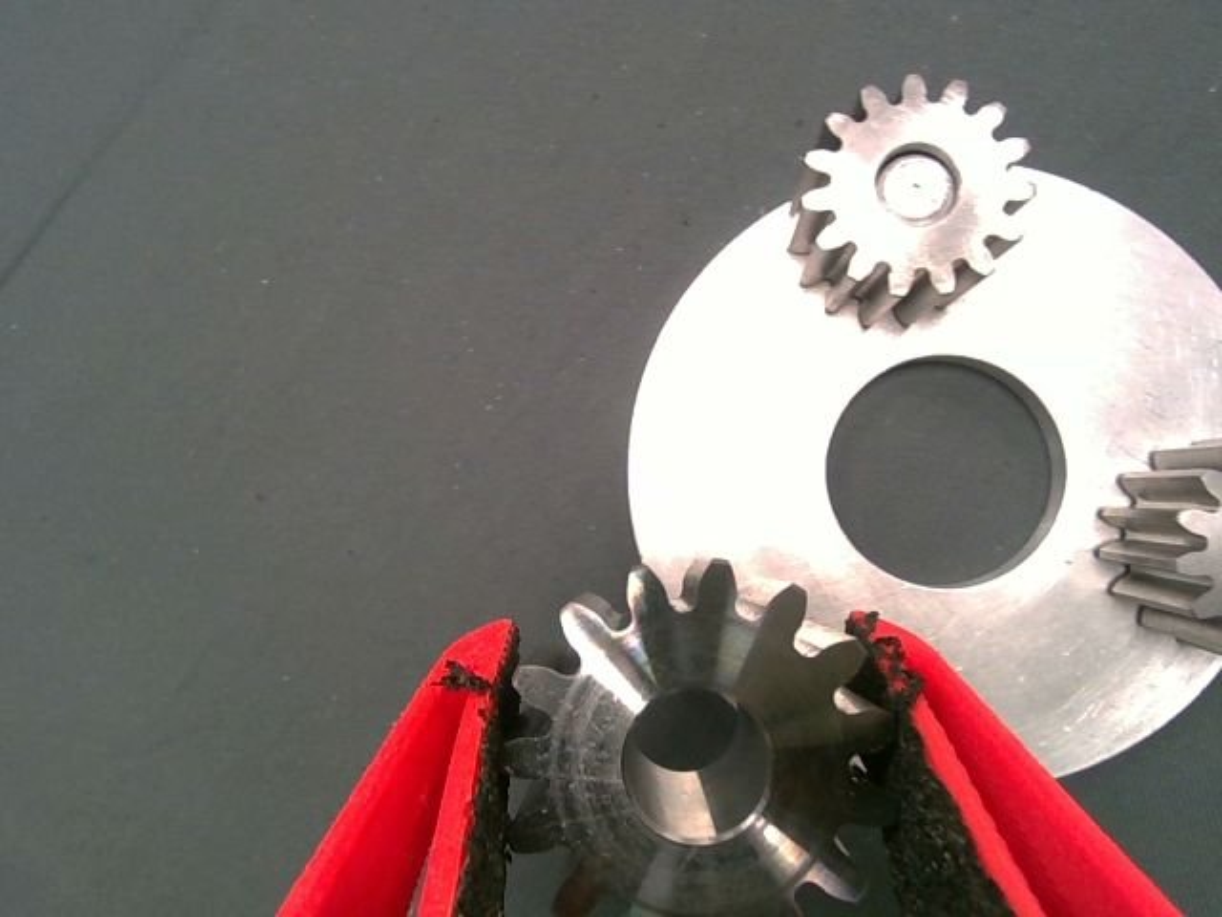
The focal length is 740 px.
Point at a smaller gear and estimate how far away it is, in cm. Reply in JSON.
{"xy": [1173, 520], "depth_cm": 13.7}
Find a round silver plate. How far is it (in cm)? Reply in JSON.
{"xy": [1096, 314], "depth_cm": 15.9}
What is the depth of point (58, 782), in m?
0.17
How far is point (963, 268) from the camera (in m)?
0.14
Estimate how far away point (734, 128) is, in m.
0.18
